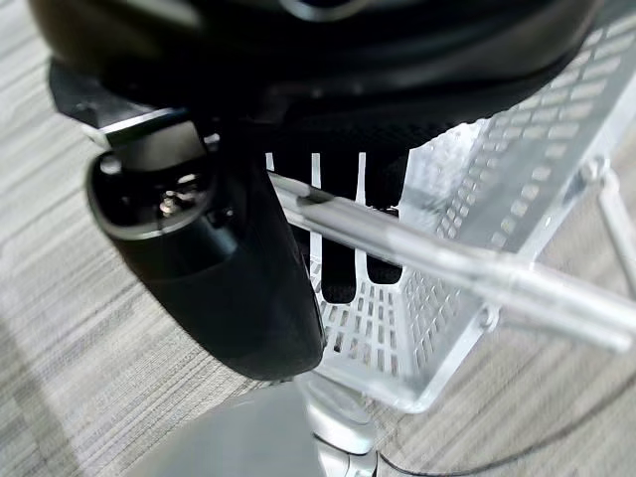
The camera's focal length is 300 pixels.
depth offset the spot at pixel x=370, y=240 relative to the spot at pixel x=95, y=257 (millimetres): -613
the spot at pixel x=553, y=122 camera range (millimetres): 223
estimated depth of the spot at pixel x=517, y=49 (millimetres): 49
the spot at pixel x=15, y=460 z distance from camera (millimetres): 587
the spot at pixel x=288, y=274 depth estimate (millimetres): 69
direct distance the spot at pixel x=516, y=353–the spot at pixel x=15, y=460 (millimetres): 1022
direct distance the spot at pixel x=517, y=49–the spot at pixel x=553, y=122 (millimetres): 233
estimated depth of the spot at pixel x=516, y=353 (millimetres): 570
